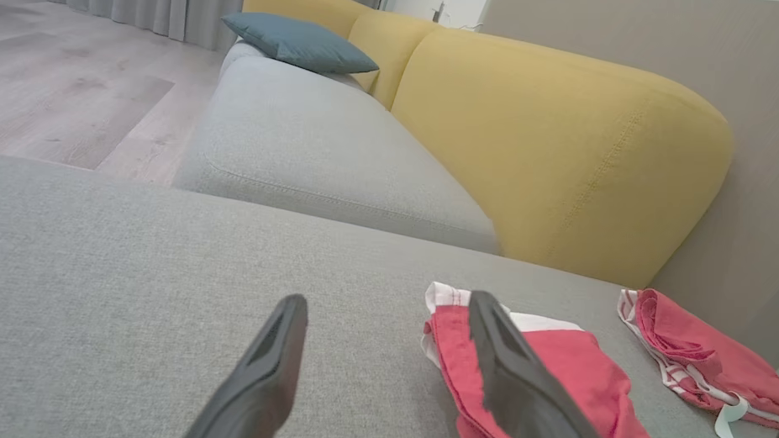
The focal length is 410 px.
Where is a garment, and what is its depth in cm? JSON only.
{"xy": [592, 377], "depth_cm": 27.5}
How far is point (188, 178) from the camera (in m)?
0.600
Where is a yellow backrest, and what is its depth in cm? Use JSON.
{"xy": [584, 148], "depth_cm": 68.8}
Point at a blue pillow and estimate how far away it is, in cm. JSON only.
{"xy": [293, 40], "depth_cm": 152.1}
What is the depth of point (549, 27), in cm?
133.0
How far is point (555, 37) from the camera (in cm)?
128.9
